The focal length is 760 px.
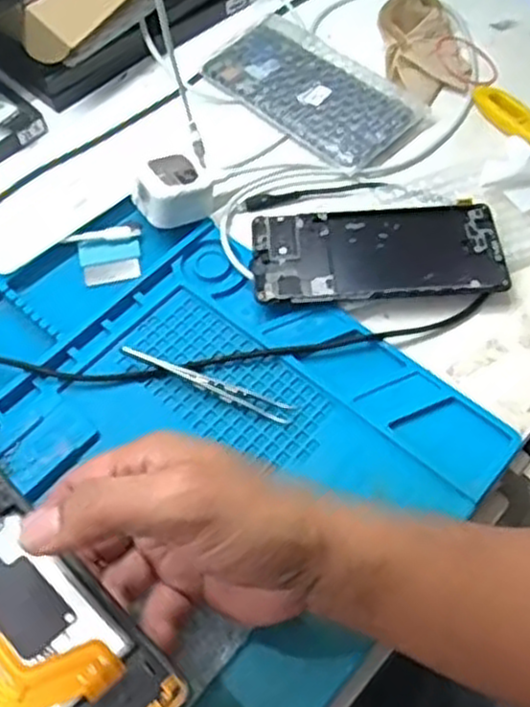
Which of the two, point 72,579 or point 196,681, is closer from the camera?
point 72,579

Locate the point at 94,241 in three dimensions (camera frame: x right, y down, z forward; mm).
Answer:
(-114, -75, 508)

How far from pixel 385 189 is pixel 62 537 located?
336mm

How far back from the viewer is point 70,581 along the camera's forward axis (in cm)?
32.4

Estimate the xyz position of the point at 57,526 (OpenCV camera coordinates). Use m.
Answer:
(-0.079, 0.066, 0.296)

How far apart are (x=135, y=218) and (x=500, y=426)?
0.275m

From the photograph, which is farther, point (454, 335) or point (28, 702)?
point (454, 335)

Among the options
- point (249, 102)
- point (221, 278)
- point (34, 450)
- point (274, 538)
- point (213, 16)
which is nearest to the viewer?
point (274, 538)

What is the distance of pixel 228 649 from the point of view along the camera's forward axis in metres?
0.375

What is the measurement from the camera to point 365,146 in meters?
0.537

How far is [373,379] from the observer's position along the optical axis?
44.8 centimetres

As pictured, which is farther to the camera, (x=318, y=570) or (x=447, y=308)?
(x=447, y=308)

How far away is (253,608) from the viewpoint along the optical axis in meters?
0.337

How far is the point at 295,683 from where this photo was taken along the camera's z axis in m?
0.371

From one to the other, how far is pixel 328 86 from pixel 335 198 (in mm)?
102

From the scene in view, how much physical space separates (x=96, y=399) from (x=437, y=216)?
24.9 centimetres

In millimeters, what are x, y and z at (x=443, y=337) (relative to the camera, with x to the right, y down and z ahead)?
(110, -10, 462)

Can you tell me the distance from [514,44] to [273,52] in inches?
7.93

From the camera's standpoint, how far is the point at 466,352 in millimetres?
459

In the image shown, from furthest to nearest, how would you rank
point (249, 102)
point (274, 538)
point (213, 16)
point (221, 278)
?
point (213, 16) → point (249, 102) → point (221, 278) → point (274, 538)

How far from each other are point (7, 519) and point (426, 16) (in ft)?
1.661

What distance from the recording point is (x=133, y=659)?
12.30 inches

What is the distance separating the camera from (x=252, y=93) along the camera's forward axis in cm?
57.7
